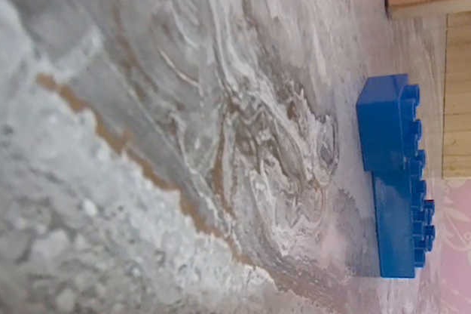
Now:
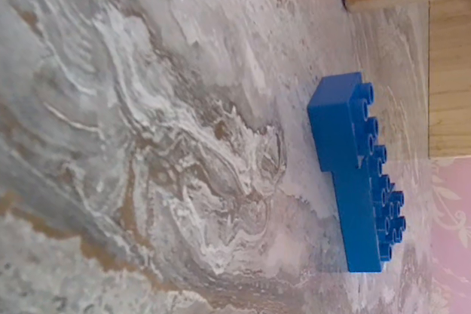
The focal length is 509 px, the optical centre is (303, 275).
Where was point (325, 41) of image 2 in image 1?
[371, 43]
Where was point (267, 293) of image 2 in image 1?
[320, 285]
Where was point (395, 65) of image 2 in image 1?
[420, 80]
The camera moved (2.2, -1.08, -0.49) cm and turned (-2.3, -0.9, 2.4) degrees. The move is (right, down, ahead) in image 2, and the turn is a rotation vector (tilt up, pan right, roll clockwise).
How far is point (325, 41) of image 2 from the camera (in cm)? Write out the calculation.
In image 1: (371, 43)
Lens distortion: small, but non-square pixels can throw off triangulation
Depth ≈ 25.3 cm
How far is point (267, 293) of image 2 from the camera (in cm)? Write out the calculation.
In image 1: (320, 285)
Lens distortion: small
Without the rotation = (320, 285) rotated by (2.3, 0.9, -2.4) degrees = (328, 264)
Disparity in x = 328 - 267 = 61 px
Pixels from centre = 328 - 303 = 25 px
Depth = (focal length · move right - pixels from centre · move ahead) / disparity = (509 · 2.2 - 25 · (-0.49)) / 61 = (1119.8 - (-12.25)) / 61 = 1132.05 / 61 = 18.6 cm
